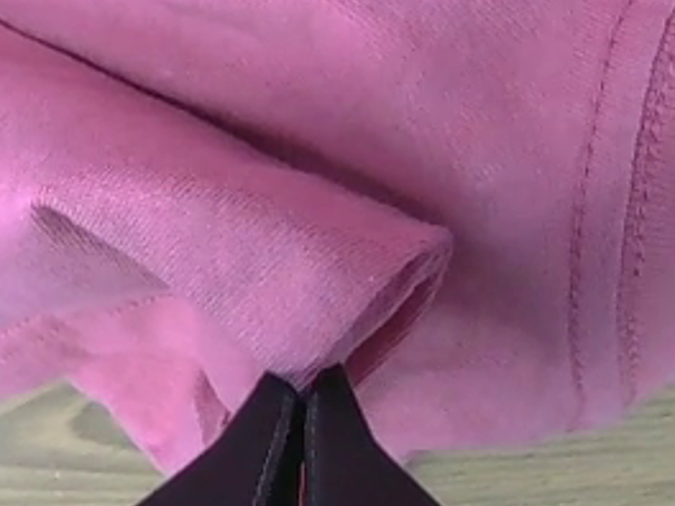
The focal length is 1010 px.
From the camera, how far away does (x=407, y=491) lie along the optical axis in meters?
0.096

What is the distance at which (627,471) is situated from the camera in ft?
0.615

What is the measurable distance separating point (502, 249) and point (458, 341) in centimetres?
1.8

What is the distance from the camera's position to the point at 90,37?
0.543ft

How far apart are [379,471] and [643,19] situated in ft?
0.238

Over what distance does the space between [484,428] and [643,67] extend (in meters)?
0.067

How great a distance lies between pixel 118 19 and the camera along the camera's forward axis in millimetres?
162

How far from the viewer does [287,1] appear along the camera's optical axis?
0.488 ft

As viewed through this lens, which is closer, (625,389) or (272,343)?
(272,343)

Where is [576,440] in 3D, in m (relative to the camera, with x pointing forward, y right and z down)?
(0.189, 0.045, 0.035)

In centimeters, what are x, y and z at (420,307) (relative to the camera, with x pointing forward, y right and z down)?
(14.9, 1.2, 0.8)

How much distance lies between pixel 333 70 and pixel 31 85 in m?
0.046

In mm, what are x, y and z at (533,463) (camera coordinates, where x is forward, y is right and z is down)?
(194, 38, 41)

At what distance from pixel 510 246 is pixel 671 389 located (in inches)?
1.87

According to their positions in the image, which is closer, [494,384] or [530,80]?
[530,80]

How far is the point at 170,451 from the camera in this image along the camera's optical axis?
207 mm

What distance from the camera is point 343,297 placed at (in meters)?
0.132

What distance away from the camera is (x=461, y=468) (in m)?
0.201

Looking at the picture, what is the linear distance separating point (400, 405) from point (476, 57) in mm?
60

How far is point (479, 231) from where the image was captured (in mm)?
154
